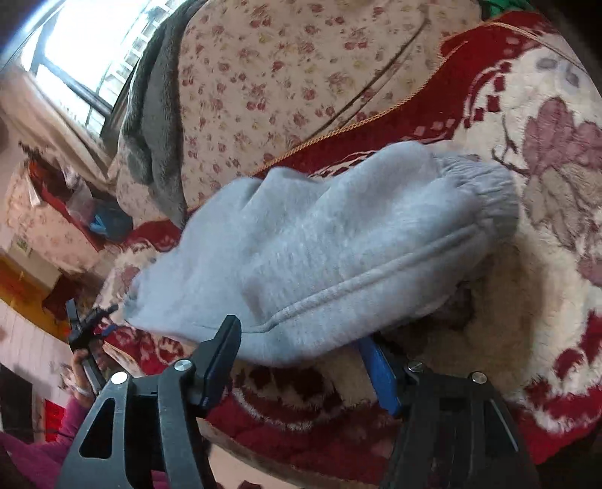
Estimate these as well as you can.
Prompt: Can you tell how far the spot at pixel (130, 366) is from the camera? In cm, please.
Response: Around 50.2 cm.

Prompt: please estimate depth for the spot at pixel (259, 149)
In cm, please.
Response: Around 47.3 cm.

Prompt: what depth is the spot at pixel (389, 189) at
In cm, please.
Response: Around 12.0 cm.

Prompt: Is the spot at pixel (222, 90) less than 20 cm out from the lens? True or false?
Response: False.

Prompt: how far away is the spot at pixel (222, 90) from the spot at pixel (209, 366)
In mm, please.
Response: Around 585 mm.

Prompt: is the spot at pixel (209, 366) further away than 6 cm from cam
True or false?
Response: True.

